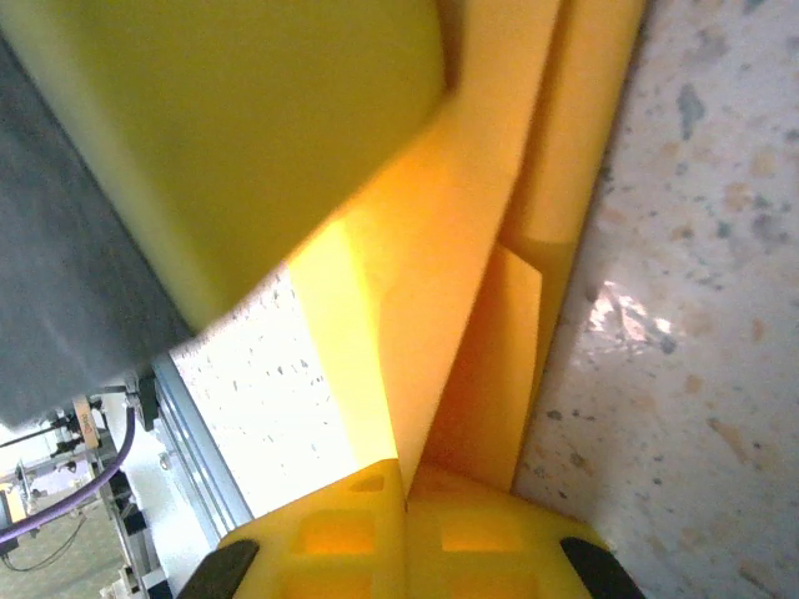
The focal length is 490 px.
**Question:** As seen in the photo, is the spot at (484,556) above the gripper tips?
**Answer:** no

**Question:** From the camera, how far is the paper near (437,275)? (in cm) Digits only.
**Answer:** 7.1

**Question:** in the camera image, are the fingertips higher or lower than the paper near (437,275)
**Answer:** lower

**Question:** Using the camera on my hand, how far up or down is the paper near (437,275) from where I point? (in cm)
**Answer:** up by 4.5

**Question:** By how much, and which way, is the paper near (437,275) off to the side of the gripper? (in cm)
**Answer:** right by 0.4

